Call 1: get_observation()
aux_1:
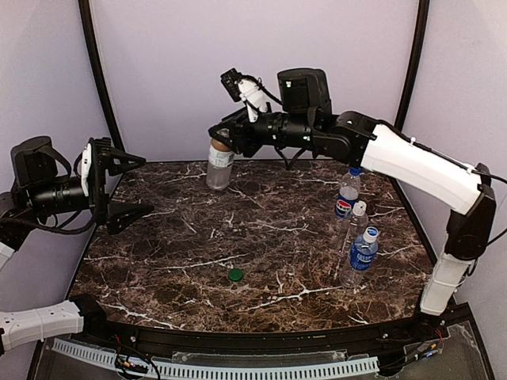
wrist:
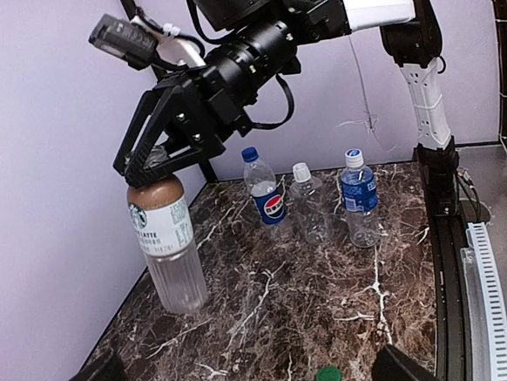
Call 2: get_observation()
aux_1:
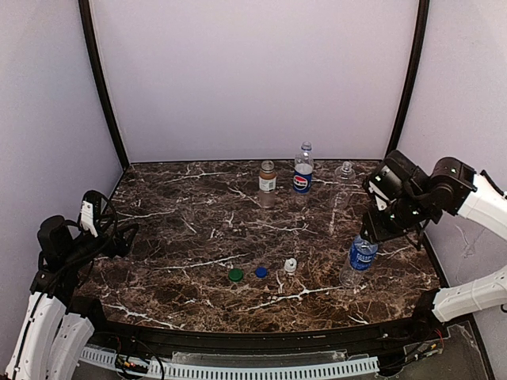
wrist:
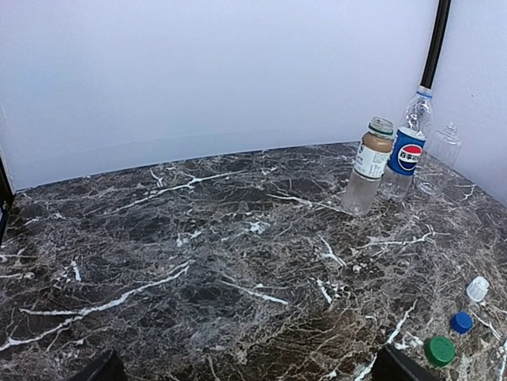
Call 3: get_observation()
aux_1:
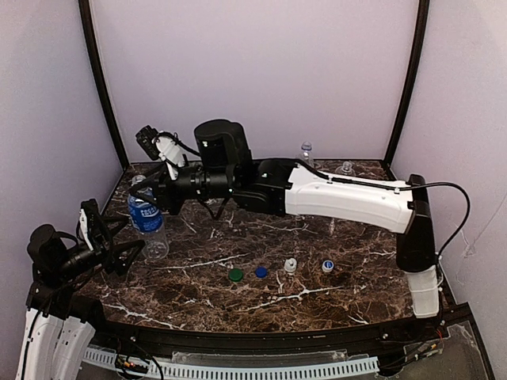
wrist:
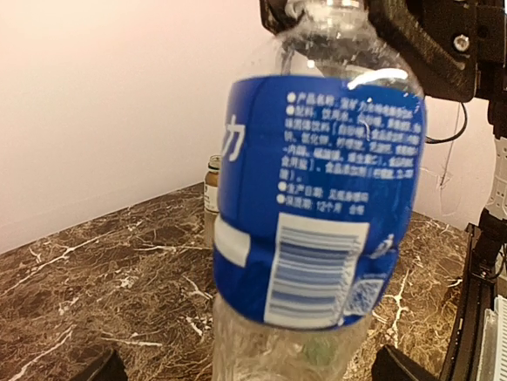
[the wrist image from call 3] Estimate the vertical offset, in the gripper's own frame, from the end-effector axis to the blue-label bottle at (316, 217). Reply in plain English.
On the wrist cam picture, the blue-label bottle at (316, 217) is away from where the fingers aim, vertically, by 5.7 cm up.
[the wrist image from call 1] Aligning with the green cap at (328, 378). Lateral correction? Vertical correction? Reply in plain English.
Depth aside, aligning with the green cap at (328, 378) needs a move of 12.5 cm right and 30.6 cm down.
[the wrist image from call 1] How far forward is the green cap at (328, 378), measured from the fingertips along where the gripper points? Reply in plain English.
In the gripper's forward direction, the gap from the tips to the green cap at (328, 378) measures 19.2 cm.
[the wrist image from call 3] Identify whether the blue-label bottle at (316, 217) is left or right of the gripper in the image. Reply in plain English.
To line up with the blue-label bottle at (316, 217), the gripper must shift right.
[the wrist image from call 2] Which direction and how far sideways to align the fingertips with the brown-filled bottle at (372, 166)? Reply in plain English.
The side-to-side move that centers the gripper on the brown-filled bottle at (372, 166) is 19.9 cm right.
